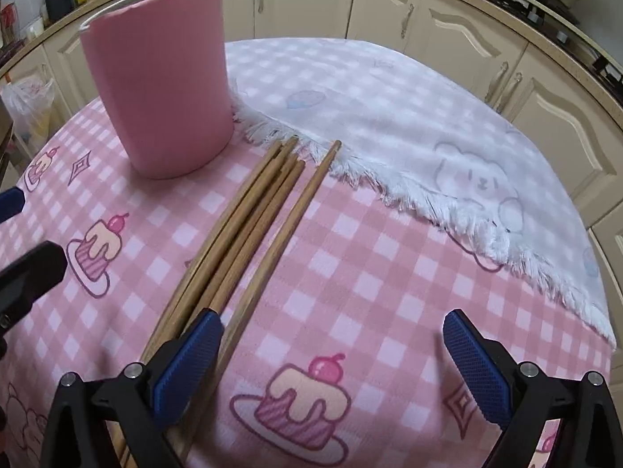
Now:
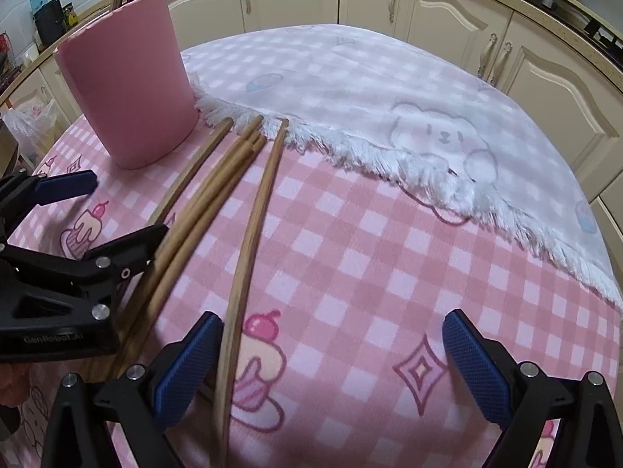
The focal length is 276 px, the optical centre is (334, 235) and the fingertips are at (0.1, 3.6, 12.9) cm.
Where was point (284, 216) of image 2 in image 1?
[343, 256]
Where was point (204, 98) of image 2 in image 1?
[244, 109]
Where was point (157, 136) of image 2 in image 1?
[192, 147]
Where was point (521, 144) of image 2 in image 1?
[542, 191]
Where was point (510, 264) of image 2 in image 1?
[533, 308]
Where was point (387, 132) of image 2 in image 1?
[433, 173]
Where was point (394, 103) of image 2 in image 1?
[437, 142]
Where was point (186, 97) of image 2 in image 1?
[225, 106]
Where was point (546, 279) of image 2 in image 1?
[558, 320]
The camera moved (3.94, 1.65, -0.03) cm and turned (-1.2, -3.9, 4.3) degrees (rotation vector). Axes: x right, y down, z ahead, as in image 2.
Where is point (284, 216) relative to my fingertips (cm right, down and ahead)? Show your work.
In image 1: (343, 256)
Lens distortion: small
With the camera's turn undone = (343, 256) rotated by (1.2, 3.9, -4.3) degrees = (363, 249)
Disparity in x = 363 - 284 = 79 px
Pixels from centre = 363 - 334 = 29 px
Depth = (focal length * move right - pixels from centre * move ahead) / disparity = (276 * 3.94 - 29 * (-0.03)) / 79 = (1087.44 - (-0.87)) / 79 = 1088.31 / 79 = 13.8 cm
Right of the camera = (x - centre x) * depth / focal length = (284 - 334) * 13.8 / 276 = -2.5 cm
Down from the camera = (y - centre y) * depth / focal length = (216 - 235) * 13.8 / 276 = -0.9 cm
From the fingertips = (right, down, depth) - fingertips = (-2.5, -0.9, 13.8) - (0.1, 3.6, 12.9) = (-2.6, -4.5, 0.9) cm
Would closing now pinch that exact spot? no
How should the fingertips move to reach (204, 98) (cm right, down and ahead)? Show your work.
In image 1: (244, 109)
Lens distortion: too large to triangulate
Depth: about 17.0 cm
Right of the camera: about -9.7 cm
Down from the camera: about -10.3 cm
From the fingertips = (right, down, depth) - fingertips = (-9.7, -10.3, 17.0) - (0.1, 3.6, 12.9) = (-9.8, -13.9, 4.1) cm
Would closing now pinch that exact spot? no
